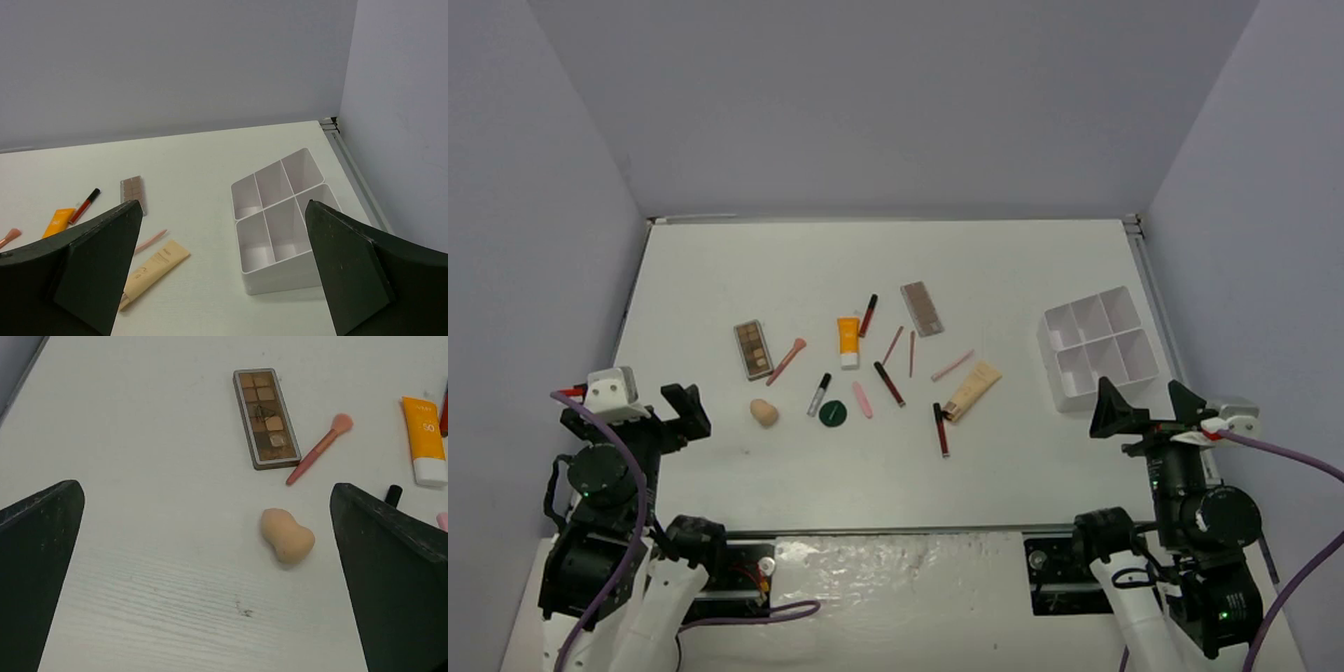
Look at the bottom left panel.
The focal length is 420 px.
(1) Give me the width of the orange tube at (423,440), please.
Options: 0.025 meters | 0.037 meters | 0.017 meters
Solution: 0.037 meters
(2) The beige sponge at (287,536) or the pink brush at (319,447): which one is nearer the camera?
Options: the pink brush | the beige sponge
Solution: the beige sponge
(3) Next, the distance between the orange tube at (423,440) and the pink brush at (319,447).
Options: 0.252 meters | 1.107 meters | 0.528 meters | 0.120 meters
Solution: 0.120 meters
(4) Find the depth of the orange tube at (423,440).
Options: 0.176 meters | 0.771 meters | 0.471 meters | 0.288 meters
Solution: 0.471 meters
